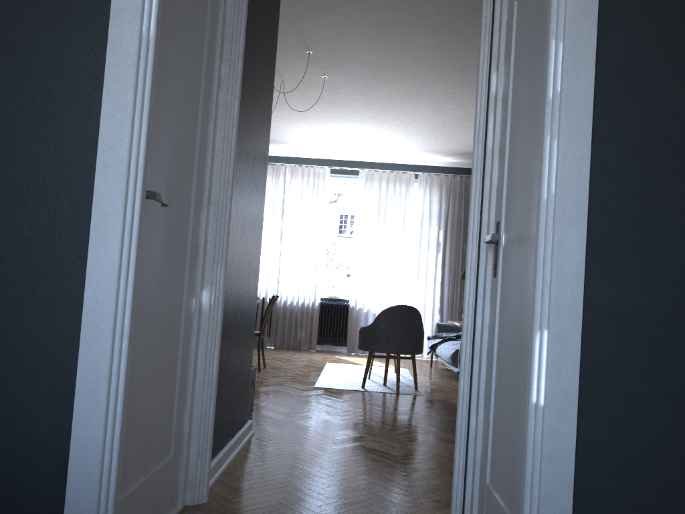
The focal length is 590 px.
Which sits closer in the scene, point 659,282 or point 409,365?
point 659,282

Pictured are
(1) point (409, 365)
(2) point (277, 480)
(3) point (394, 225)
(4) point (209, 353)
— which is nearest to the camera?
(4) point (209, 353)

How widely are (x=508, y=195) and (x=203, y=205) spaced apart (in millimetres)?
1150

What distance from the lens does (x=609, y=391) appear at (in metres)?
1.39

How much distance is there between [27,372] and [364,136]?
6.91 m

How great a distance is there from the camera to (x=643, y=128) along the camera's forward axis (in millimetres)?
1421

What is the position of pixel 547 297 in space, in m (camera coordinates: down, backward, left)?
(0.07, -1.39, -0.48)

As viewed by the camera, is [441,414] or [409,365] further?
[409,365]

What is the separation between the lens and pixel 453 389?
594cm

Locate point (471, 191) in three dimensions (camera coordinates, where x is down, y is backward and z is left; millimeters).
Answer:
(-303, -2383, -517)

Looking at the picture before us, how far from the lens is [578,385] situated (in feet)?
4.58

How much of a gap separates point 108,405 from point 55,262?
0.37 metres

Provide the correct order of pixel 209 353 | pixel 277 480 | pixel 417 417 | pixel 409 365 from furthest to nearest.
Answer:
1. pixel 409 365
2. pixel 417 417
3. pixel 277 480
4. pixel 209 353

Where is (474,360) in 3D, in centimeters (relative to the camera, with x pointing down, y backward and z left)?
(36, -230, -51)

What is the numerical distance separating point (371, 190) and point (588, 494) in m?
7.73

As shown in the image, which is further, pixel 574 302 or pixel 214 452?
pixel 214 452

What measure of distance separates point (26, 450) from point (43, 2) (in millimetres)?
1109

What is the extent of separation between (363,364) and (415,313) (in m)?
2.28

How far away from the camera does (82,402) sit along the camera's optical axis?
1.40m

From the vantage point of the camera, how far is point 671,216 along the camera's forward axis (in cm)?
141

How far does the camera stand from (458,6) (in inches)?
169

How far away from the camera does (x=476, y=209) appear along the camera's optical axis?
2.36 metres

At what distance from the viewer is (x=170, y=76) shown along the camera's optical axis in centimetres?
189
